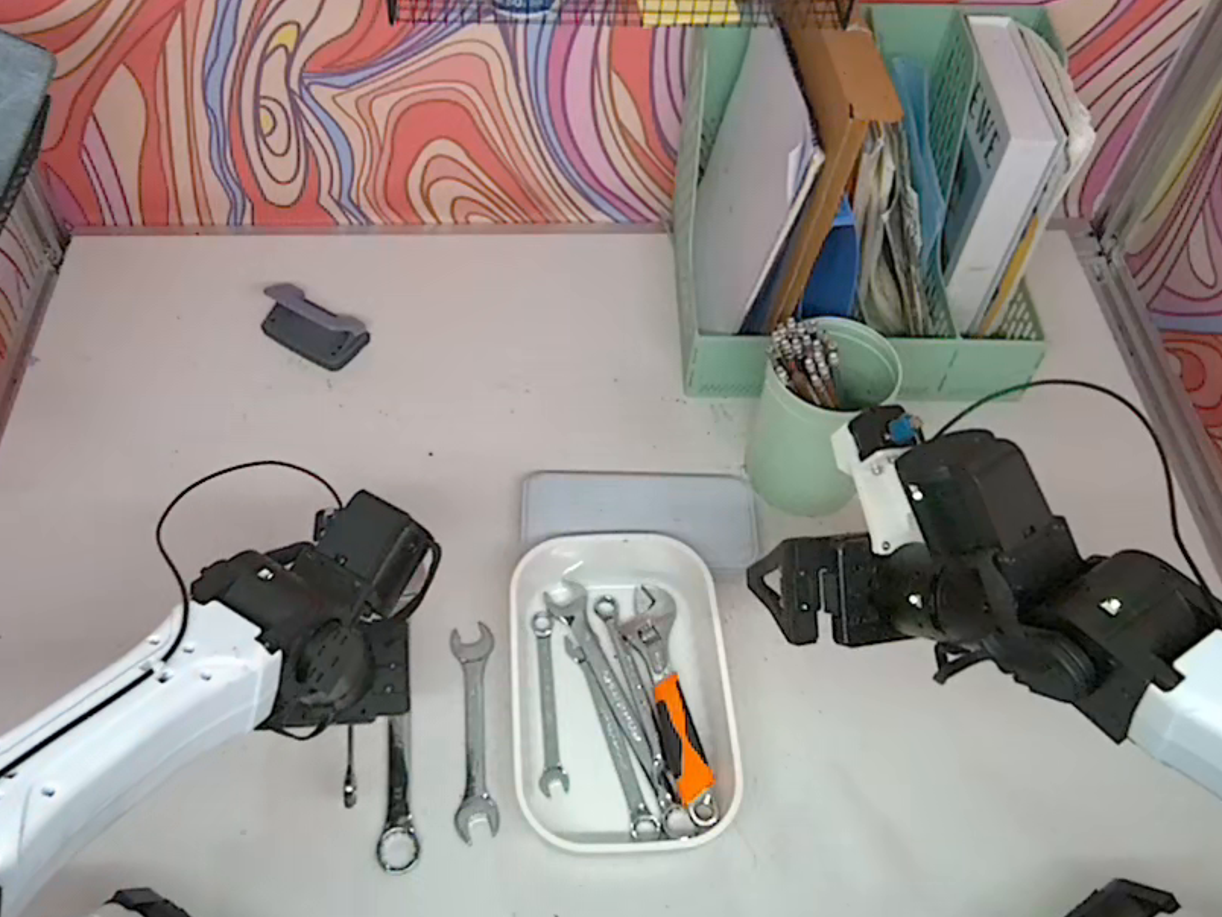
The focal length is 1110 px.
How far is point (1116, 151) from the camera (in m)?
1.19
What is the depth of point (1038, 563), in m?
0.59
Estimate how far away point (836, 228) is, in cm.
91.6
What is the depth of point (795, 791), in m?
0.85
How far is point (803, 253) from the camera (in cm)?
94.3
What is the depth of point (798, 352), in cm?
90.1
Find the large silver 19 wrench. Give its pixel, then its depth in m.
(569, 604), 0.937 m
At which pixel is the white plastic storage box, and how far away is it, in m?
(702, 578), 0.892 m
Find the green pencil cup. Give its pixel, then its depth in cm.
(821, 374), 89.3 cm
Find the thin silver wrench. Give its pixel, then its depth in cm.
(541, 621), 93.0 cm
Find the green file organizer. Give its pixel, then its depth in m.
(915, 169), 0.948 m
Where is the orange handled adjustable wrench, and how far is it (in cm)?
(695, 799), 82.0 cm
